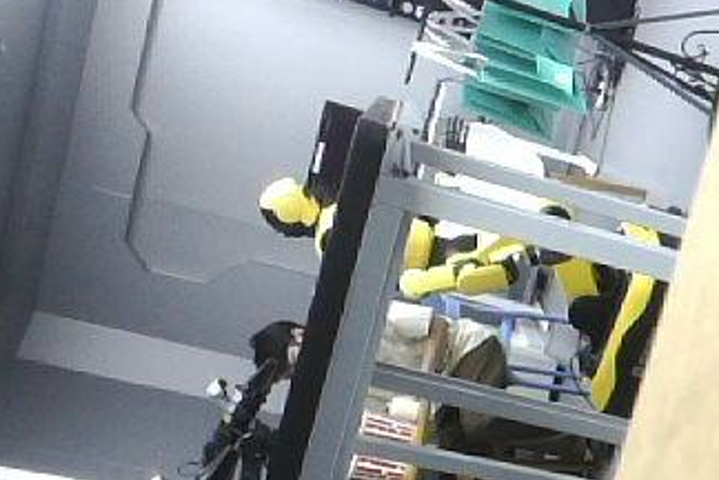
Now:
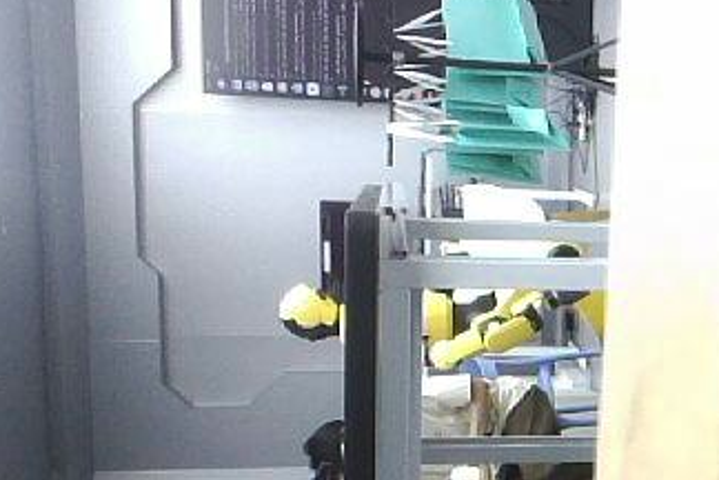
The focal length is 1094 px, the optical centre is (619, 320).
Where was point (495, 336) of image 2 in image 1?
[469, 278]
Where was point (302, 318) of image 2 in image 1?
[282, 212]
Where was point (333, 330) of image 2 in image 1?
[310, 231]
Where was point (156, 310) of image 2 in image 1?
[135, 165]
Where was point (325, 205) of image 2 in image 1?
[329, 106]
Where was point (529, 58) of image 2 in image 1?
[568, 14]
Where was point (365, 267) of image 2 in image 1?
[364, 177]
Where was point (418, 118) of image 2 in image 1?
[445, 44]
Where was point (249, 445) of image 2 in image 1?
[196, 323]
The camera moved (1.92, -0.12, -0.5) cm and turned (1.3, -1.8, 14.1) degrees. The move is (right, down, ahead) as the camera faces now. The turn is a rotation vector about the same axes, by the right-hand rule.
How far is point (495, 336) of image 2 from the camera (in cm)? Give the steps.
In image 1: (469, 278)
Lens distortion: small
With the camera's turn undone = (469, 278) rotated by (-1.3, 1.8, -14.1) degrees = (501, 336)
Disparity in x = 501 - 495 = 6 px, too small to triangulate
Estimated depth ≈ 346.0 cm
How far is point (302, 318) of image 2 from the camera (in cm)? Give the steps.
In image 1: (282, 212)
Lens distortion: small
With the camera's turn undone = (282, 212) rotated by (-1.3, 1.8, -14.1) degrees = (306, 318)
Disparity in x = 306 - 302 = 4 px, too small to triangulate
Estimated depth ≈ 347.7 cm
